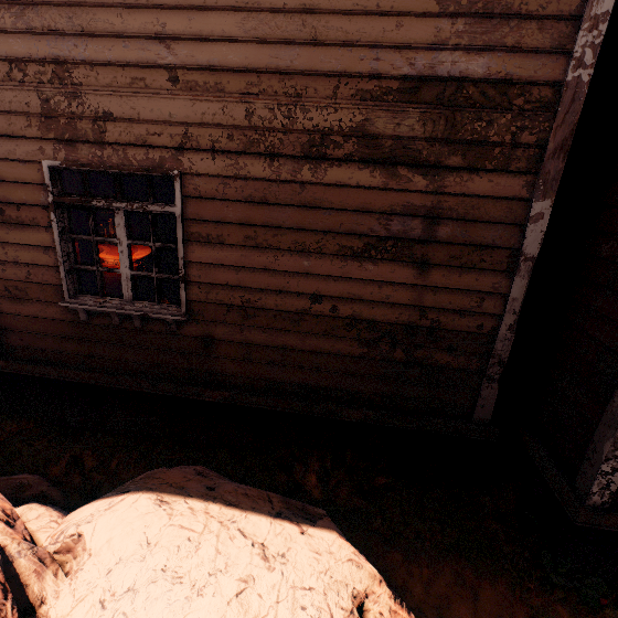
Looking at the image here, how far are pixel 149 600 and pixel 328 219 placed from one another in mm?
3037

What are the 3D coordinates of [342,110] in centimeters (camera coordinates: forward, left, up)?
(298, -29, 169)

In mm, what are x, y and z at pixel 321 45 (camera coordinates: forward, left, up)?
(2853, -104, 2157)

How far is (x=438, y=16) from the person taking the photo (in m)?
2.69

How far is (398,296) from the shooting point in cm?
348

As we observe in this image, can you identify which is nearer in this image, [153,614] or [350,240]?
[153,614]

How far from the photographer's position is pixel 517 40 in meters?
2.67

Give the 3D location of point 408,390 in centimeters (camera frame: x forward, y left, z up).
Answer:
(383, -108, -87)

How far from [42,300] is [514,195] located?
4.99 metres

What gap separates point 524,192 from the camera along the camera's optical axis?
9.93 ft

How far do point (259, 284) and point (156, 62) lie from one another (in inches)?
84.4

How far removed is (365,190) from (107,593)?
11.2ft

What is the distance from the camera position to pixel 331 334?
3.71 m

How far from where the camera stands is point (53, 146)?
3.41 metres

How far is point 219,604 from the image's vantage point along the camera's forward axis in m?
2.08

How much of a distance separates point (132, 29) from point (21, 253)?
2579 mm

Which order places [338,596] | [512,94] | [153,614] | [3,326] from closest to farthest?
1. [153,614]
2. [338,596]
3. [512,94]
4. [3,326]

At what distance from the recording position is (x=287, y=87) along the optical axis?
2989mm

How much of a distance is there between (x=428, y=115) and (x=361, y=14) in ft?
3.06

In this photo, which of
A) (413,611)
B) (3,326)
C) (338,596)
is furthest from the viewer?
(3,326)

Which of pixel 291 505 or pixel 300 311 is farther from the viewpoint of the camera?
pixel 300 311

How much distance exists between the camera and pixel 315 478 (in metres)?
3.77

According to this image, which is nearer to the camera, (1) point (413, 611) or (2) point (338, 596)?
(2) point (338, 596)
